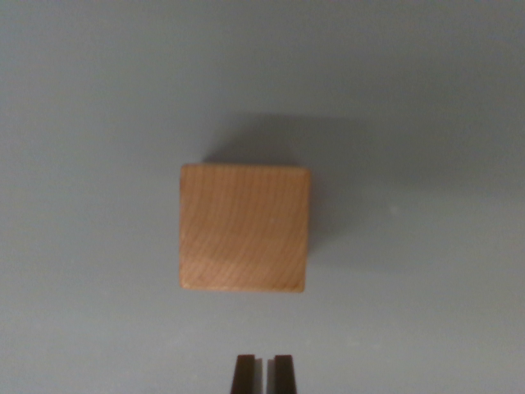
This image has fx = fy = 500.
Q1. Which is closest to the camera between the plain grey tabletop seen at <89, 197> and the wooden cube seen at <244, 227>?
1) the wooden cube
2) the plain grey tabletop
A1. 1

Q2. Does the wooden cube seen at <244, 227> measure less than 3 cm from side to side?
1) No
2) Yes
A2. 1

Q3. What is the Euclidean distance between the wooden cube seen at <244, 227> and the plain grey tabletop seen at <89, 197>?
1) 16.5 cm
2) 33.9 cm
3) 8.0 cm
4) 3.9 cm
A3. 3

